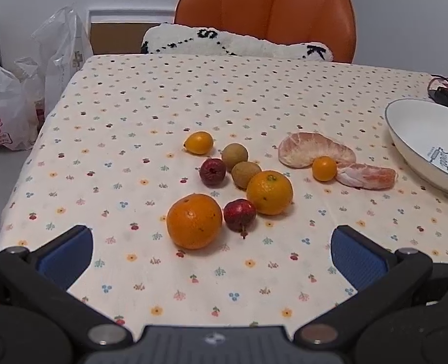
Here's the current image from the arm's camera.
What's the depth of the fruits seen at (243,180) in this frame in centimeters? Answer in a sentence.
Answer:
The fruits seen at (243,180) sits 32.5 centimetres from the camera.
is the spot at pixel (13,134) more distant from the lens than the spot at pixel (415,137)
(Y/N)
Answer:
Y
The spot at pixel (202,306) and the spot at pixel (367,56): how much farther off is the second one in centimeters? Answer in a sentence.
Answer:
Taking the spot at pixel (202,306) as the reference, the spot at pixel (367,56) is farther away by 140.0 centimetres.
From this vantage point, how far off is the spot at pixel (83,107) in centimeters? Answer in a sentence.
Answer:
In this image, the depth of the spot at pixel (83,107) is roughly 41.6 centimetres.
please estimate depth for the spot at pixel (89,80)
Give it in centimeters. Answer in a sentence.
Answer:
The camera sees the spot at pixel (89,80) at a depth of 47.3 centimetres.
For this image, determine the depth of the spot at pixel (168,51). Give it in centimeters. Answer in a sentence.
Answer:
Seen from the camera, the spot at pixel (168,51) lies at a depth of 81.5 centimetres.
What's the straight distance from the fruits seen at (243,180) over to the spot at pixel (83,107) in centimeters? Answer in a sentence.
Answer:
The real-world distance between the fruits seen at (243,180) and the spot at pixel (83,107) is approximately 22.9 centimetres.
what's the real distance the spot at pixel (415,137) to the spot at pixel (13,134)
Give it in centimeters. Answer in a sentence.
Answer:
distance from the spot at pixel (415,137) to the spot at pixel (13,134) is roughly 147.6 centimetres
